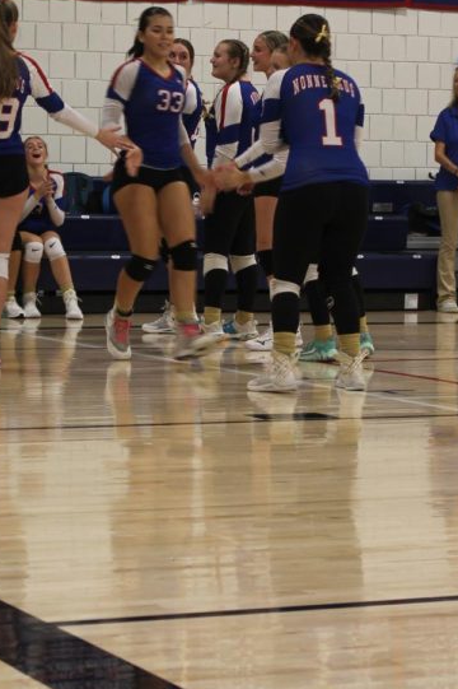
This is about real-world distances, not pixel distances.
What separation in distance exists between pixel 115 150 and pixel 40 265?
4.98 metres

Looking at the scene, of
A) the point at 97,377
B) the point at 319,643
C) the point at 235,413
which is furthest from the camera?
the point at 97,377

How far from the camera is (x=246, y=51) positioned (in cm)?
1152

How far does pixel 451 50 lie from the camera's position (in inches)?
692

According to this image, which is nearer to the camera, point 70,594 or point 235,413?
point 70,594

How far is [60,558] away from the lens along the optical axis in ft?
15.6

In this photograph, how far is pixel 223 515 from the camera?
5.45 m

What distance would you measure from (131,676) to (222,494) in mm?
2273

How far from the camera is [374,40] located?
17.2m

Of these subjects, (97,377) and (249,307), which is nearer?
(97,377)

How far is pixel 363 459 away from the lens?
21.9ft

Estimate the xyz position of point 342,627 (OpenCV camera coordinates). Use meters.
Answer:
(0.24, 0.59, 4.02)

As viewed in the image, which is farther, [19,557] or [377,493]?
[377,493]

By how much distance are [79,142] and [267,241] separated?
17.5 ft

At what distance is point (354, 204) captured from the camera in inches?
347

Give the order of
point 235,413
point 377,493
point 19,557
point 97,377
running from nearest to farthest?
point 19,557, point 377,493, point 235,413, point 97,377

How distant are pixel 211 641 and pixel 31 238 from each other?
10.4 meters

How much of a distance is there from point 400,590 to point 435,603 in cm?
15

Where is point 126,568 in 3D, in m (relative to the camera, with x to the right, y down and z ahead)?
(-0.25, 0.54, 4.65)

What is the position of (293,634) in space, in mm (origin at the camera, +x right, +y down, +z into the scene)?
(131, 592, 3938)

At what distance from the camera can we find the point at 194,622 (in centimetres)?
404

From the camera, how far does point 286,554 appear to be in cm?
485

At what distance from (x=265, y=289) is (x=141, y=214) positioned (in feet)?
19.3
